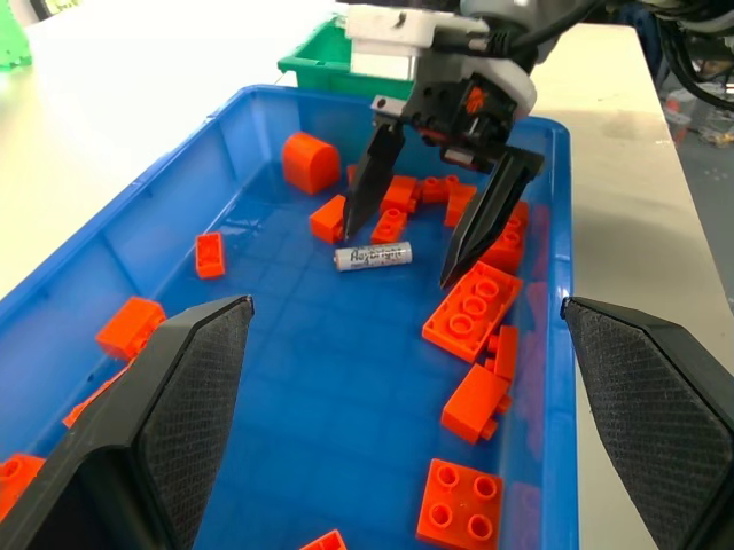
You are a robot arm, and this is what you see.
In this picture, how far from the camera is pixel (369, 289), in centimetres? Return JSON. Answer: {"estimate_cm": 26.4}
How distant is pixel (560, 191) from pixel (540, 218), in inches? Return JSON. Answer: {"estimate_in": 0.7}
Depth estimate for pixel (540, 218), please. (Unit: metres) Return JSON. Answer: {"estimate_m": 0.246}
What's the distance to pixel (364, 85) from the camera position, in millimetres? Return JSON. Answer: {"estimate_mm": 320}
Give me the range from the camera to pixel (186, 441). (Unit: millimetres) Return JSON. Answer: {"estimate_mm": 67}
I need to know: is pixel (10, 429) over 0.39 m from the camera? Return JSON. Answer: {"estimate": false}
